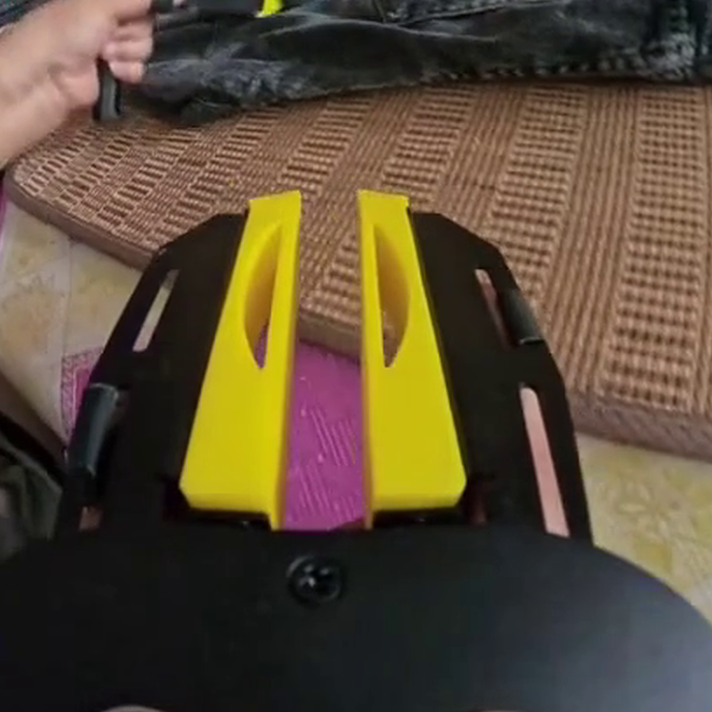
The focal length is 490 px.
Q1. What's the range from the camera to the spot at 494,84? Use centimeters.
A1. Looks like 34.0cm.

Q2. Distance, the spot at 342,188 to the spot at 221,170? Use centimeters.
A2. About 12.7cm.

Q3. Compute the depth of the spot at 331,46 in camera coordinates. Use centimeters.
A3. 35.5cm.

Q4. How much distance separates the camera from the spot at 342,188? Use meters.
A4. Somewhere near 0.343m.

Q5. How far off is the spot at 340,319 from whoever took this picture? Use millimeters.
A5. Around 301mm.

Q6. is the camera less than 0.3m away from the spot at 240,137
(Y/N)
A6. N.

